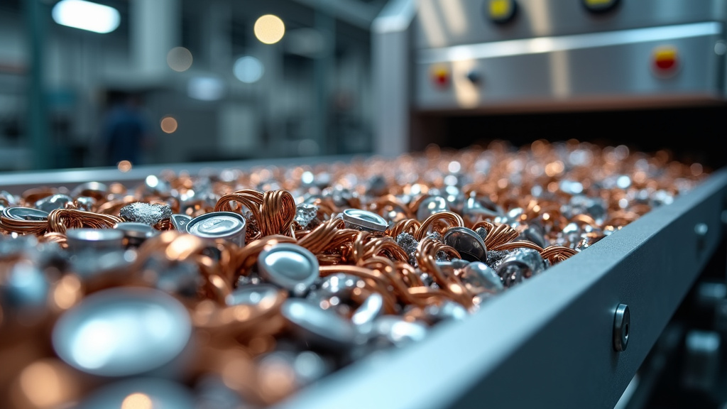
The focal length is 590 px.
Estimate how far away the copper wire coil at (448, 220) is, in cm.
73.2
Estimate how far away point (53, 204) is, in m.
0.80
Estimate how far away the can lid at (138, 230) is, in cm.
50.7
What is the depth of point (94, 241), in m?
0.46
